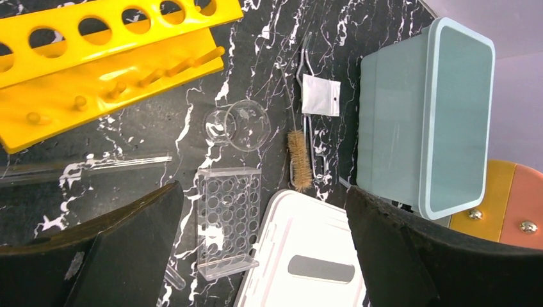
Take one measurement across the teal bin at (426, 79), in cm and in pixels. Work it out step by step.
Real size ≈ 23.3 cm
Edge pixels: (359, 112), (489, 122)
Apparent size = √((489 - 359)² + (122 - 112)²) = 130 px
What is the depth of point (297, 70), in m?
0.42
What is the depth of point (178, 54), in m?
0.31
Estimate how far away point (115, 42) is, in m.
0.21
